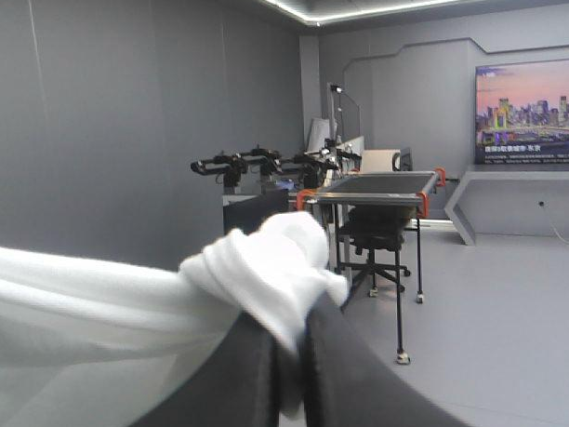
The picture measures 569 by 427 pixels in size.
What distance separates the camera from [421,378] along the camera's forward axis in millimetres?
2537

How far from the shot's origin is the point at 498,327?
3049 millimetres

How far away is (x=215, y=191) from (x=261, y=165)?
2.041ft

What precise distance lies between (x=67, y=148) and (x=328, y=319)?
2.587m

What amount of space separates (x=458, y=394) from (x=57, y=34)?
2.729 m

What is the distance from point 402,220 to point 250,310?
2938 millimetres

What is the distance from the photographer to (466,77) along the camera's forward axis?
4517 millimetres

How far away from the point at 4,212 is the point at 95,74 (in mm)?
904

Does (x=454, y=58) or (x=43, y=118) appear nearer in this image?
(x=43, y=118)

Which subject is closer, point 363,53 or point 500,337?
point 500,337

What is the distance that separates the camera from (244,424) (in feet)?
0.207

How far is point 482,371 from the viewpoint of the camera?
8.434ft

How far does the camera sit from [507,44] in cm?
424.0

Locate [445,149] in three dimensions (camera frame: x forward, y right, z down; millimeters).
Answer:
(4765, 1669, -666)

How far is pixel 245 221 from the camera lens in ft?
7.554

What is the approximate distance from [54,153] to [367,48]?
3.592 meters

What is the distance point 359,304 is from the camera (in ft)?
11.711

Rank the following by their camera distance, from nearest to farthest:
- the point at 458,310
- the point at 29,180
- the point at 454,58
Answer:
the point at 29,180 < the point at 458,310 < the point at 454,58

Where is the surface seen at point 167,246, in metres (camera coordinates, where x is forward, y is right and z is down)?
(3.148, -0.797, 0.228)

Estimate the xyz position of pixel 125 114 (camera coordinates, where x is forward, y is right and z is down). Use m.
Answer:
(2.728, -0.953, -0.590)

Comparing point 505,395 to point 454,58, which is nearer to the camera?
point 505,395

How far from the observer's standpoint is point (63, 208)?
2388 mm

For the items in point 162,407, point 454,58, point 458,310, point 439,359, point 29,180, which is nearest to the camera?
point 162,407
